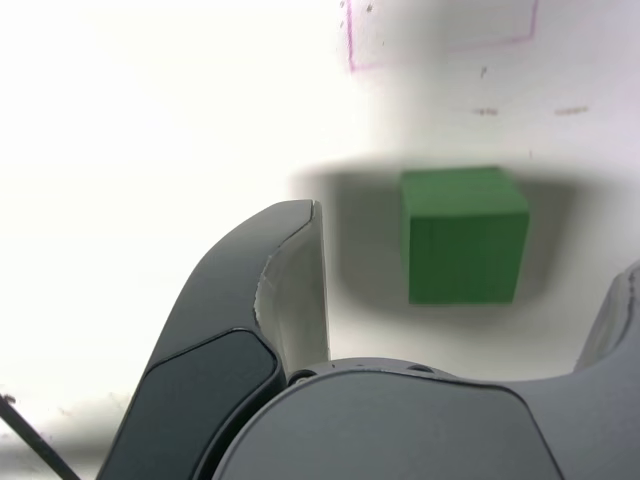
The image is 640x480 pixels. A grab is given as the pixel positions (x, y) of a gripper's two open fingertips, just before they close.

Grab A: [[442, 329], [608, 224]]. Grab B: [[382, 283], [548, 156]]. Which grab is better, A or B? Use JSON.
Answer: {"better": "B", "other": "slips"}

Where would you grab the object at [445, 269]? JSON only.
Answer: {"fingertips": [[376, 229], [530, 222]]}

